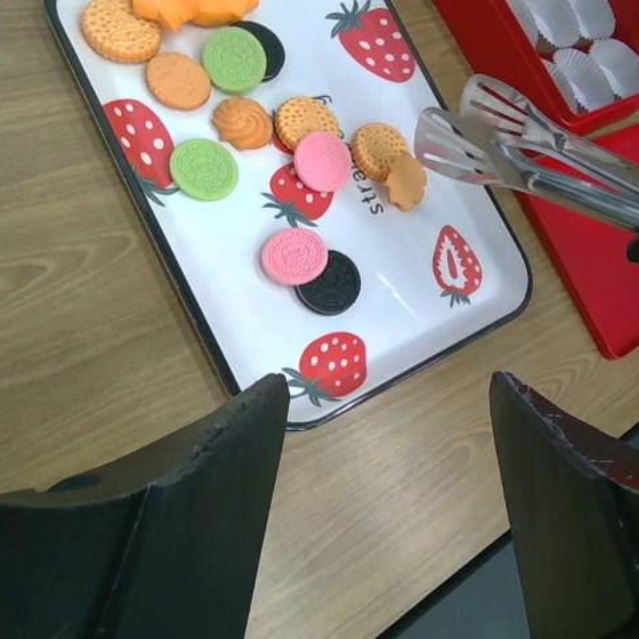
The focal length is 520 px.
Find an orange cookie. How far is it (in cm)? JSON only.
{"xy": [405, 181], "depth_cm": 40.4}
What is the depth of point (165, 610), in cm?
7.3
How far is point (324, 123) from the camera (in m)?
0.397
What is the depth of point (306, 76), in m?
0.413
